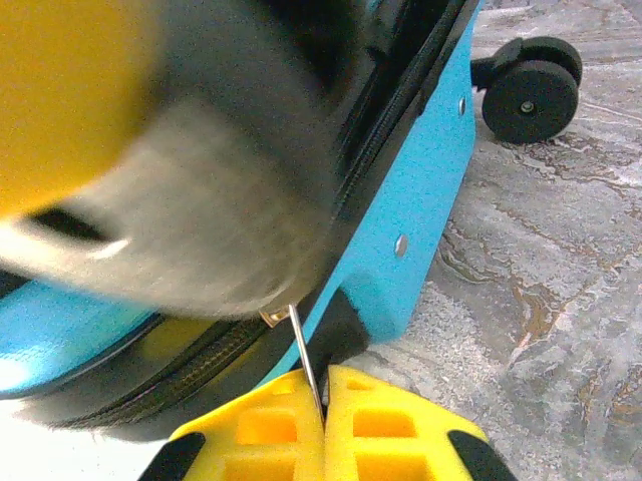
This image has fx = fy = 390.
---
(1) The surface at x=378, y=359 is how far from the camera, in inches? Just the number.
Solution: 8.4
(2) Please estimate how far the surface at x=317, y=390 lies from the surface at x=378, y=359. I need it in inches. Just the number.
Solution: 5.6
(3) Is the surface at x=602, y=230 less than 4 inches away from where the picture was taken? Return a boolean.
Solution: False
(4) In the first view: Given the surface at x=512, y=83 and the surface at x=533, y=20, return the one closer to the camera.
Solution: surface at x=512, y=83
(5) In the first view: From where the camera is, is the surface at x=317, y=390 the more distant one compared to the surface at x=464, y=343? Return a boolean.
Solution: False
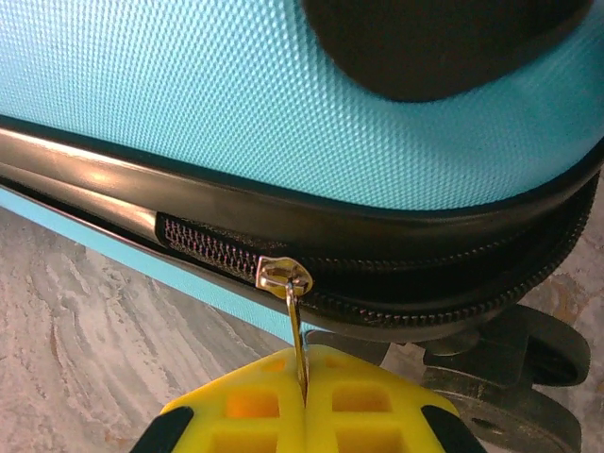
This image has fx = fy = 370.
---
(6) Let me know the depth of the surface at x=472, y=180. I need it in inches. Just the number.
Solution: 2.7
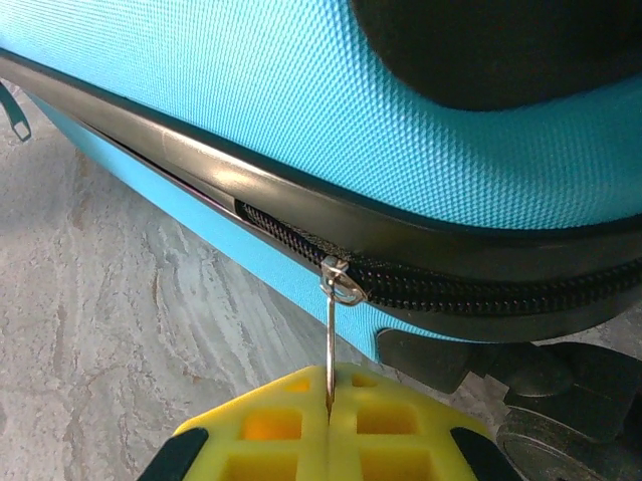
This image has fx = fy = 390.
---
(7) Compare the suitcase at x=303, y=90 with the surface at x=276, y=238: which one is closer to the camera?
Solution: suitcase at x=303, y=90
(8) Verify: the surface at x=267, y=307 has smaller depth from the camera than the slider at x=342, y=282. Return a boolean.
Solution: False
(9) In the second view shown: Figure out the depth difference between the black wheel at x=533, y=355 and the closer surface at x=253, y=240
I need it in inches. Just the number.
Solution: 2.0
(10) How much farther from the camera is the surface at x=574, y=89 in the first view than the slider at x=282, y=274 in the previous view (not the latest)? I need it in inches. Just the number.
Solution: 6.3
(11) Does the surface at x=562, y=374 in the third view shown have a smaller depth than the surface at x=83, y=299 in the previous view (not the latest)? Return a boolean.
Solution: True
